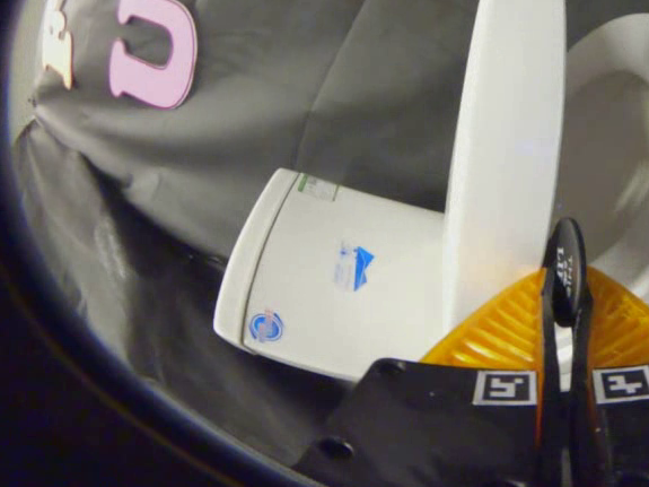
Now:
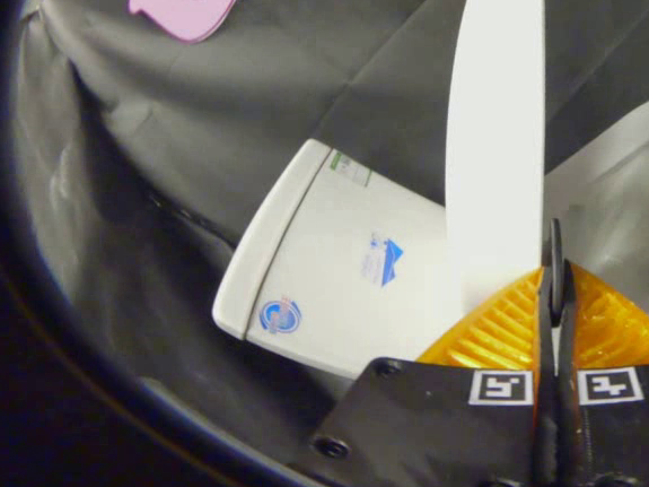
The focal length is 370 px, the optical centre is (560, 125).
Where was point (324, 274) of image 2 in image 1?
[298, 286]
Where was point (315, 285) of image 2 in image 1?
[292, 296]
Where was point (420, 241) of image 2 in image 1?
[391, 244]
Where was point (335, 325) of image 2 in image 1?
[315, 330]
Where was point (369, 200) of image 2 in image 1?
[337, 213]
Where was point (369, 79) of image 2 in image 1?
[331, 99]
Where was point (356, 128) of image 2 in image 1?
[329, 148]
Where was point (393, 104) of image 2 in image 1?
[356, 118]
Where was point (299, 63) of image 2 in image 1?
[268, 100]
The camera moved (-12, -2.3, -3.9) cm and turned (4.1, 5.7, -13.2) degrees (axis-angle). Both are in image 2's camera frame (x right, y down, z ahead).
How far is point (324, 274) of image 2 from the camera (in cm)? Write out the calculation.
In image 1: (298, 286)
Lens distortion: too large to triangulate
Depth by eye ≈ 28.8 cm
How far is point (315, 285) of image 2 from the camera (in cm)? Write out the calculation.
In image 1: (292, 296)
Lens distortion: too large to triangulate
Depth by eye ≈ 27.0 cm
